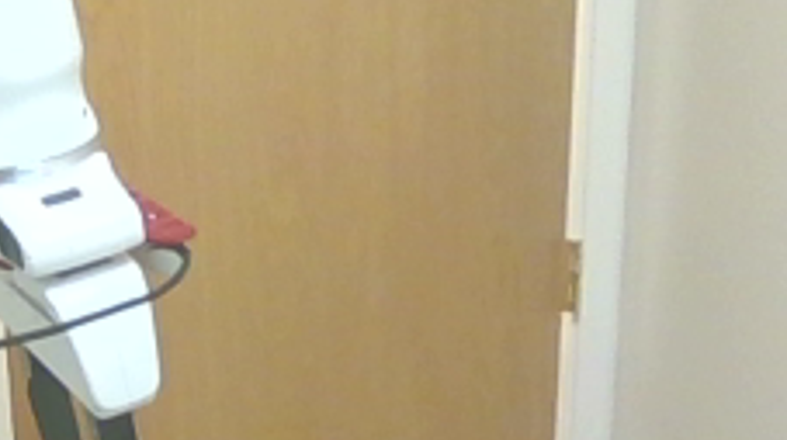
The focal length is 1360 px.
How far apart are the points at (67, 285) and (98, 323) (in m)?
0.024
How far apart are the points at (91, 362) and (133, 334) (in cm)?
2.5
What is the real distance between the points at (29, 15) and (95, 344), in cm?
16.3
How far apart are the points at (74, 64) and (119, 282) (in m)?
0.113
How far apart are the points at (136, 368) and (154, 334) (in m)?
0.020
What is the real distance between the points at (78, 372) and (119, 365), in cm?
3.2
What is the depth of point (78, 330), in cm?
67.1
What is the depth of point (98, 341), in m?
0.676
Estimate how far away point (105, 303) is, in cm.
67.5
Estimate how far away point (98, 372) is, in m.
0.681
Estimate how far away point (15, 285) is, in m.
0.765
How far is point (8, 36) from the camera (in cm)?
65.8
